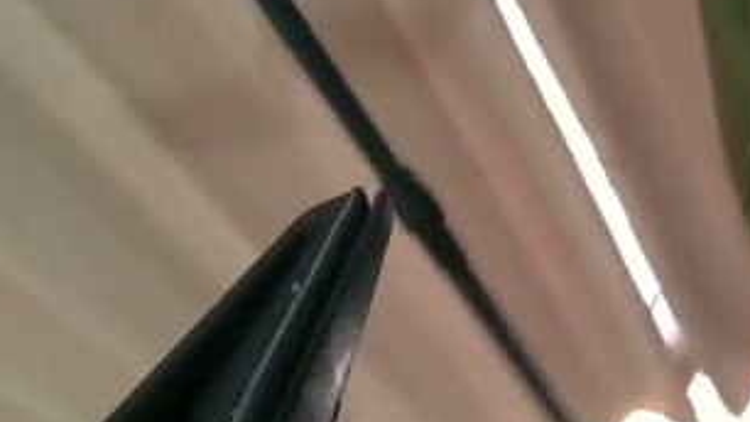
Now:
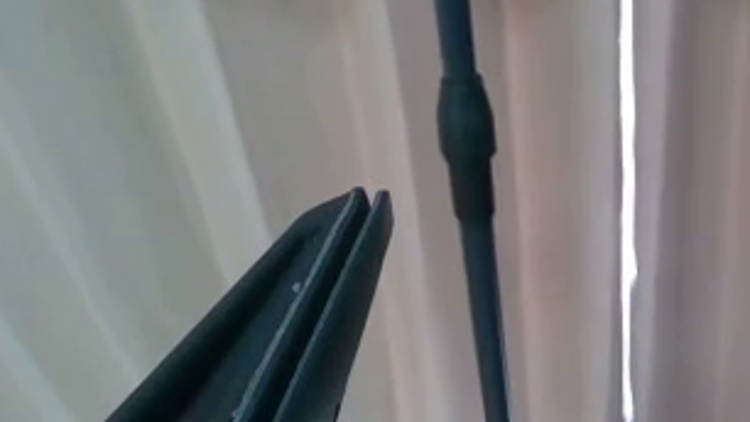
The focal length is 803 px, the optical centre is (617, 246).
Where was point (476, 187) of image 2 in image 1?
[443, 243]
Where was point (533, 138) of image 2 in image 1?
[491, 153]
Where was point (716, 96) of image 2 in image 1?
[629, 54]
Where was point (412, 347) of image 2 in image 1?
[473, 358]
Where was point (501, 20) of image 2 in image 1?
[419, 71]
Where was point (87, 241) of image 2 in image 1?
hidden
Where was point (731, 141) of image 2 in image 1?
[659, 85]
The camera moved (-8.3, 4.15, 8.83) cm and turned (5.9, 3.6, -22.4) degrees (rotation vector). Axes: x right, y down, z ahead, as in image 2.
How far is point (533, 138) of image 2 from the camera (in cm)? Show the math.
Same point in image 1: (491, 153)
Lens distortion: small
With the camera's turn undone = (491, 153) rotated by (-5.9, -3.6, 22.4) degrees = (471, 183)
Parallax in x = 471 - 533 = -62 px
Pixels from centre = 471 - 617 = -146 px
Depth = (focal length · move right - pixels from centre · move ahead) / parallax = (803 · (-8.3) - (-146) · 8.83) / (-62) = (-6664.9 - (-1289.18)) / (-62) = -5375.72 / (-62) = 86.7 cm
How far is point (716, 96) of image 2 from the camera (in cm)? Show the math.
Same point in image 1: (629, 54)
Lens distortion: small
With the camera's turn undone = (629, 54) rotated by (-5.9, -3.6, 22.4) degrees = (635, 147)
Parallax in x = 635 - 716 = -81 px
Pixels from centre = 635 - 617 = 18 px
Depth = (focal length · move right - pixels from centre · move ahead) / parallax = (803 · (-8.3) - 18 · 8.83) / (-81) = (-6664.9 - 158.94) / (-81) = -6823.84 / (-81) = 84.2 cm
